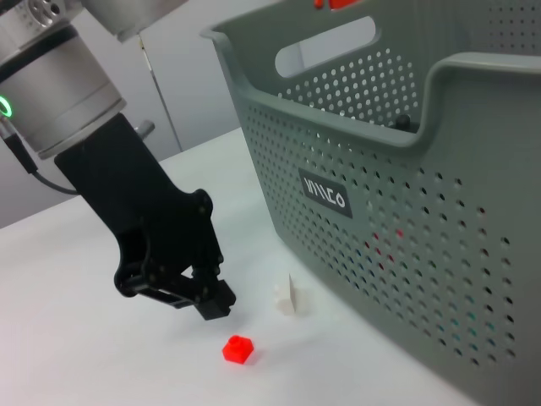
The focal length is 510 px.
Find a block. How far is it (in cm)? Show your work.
Pixel: (237, 349)
Edge pixels: (230, 361), (246, 337)
Apparent span = √((246 − 230)² + (361 − 337)²) = 29 px
Physical span ≈ 1.9 cm
Distance = focal length × physical span / apparent span = 510 × 1.9 / 29 = 33.4 cm
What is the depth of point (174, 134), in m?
0.817
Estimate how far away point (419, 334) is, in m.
0.287
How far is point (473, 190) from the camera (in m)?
0.200
